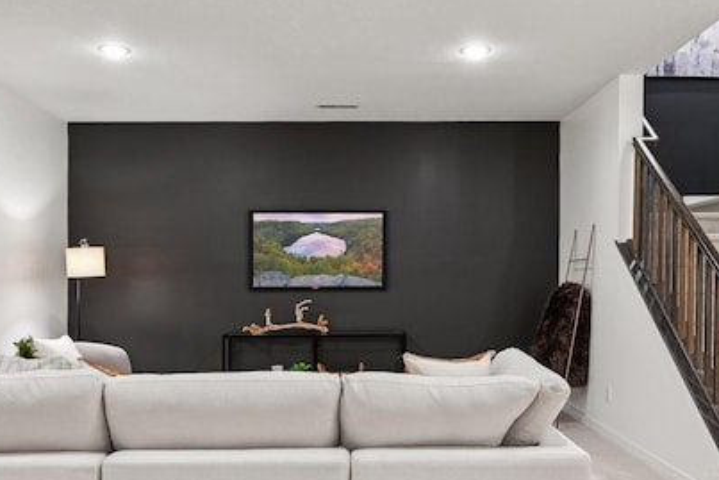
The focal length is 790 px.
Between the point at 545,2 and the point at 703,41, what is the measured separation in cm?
381

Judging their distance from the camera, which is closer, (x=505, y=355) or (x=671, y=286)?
(x=505, y=355)

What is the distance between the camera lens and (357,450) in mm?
2711

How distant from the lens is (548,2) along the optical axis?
4086 millimetres

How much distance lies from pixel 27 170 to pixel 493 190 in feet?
13.2

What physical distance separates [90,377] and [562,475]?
63.4 inches

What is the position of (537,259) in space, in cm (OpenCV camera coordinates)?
(163, 18, 735)

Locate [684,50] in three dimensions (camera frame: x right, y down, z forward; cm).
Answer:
(286, -166, 722)

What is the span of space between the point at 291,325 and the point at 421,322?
3.96ft

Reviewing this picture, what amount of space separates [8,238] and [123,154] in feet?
5.67

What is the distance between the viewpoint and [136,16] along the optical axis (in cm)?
420

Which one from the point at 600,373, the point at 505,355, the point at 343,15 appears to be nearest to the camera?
the point at 505,355

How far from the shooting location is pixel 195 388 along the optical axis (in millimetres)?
2627

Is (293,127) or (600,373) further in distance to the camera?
(293,127)

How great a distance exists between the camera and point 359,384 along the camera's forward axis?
2676mm

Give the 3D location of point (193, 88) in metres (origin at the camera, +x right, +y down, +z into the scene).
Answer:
(-1.24, -1.12, 5.87)

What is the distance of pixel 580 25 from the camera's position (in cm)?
447

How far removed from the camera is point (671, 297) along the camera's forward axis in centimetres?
486

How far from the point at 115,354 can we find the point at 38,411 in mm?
3322

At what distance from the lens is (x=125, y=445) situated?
105 inches

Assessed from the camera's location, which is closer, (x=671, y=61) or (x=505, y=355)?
(x=505, y=355)

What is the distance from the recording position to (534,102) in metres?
6.54

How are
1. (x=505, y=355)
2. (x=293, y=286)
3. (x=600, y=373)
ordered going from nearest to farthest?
(x=505, y=355) → (x=600, y=373) → (x=293, y=286)
